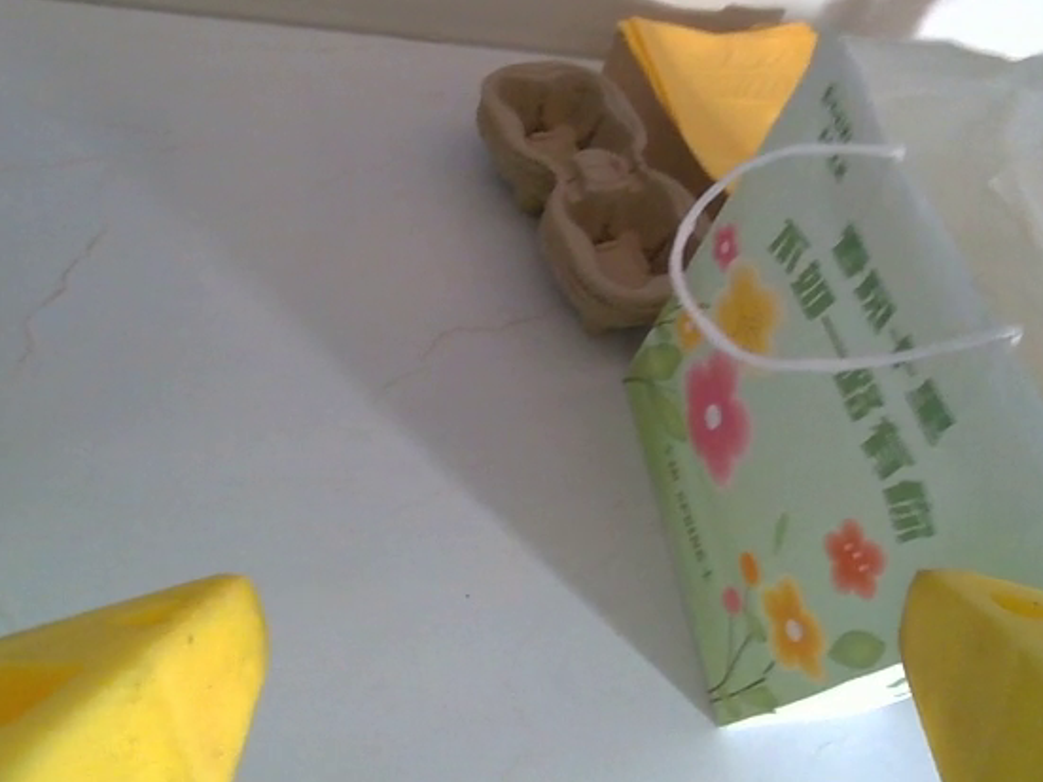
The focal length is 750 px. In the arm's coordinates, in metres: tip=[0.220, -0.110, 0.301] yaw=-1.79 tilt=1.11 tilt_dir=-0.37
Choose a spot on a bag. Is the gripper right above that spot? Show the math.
Bag: at (901, 449)
Where the gripper would land: below the picture
Error right in the picture ≈ 0.144 m
Error up in the picture ≈ 0.093 m
Picture right, in the arm's axes = (cos(yaw), sin(yaw)) = (cos(-1.79), sin(-1.79)) = (-0.217, -0.976)
Picture up, in the arm's axes = (-sin(yaw), cos(yaw)) = (0.976, -0.217)
Move = error right · picture right + error up · picture up = 0.144 · (-0.217, -0.976) + 0.093 · (0.976, -0.217) = (0.060, -0.161) m
Goal = tip + move = (0.220, -0.110) + (0.060, -0.161) = (0.280, -0.271) m
Distance to move = √(0.060² + (-0.161)²) = 0.172 m
Lined up (within 0.02 m)? 0.172 ≥ 0.02, so no
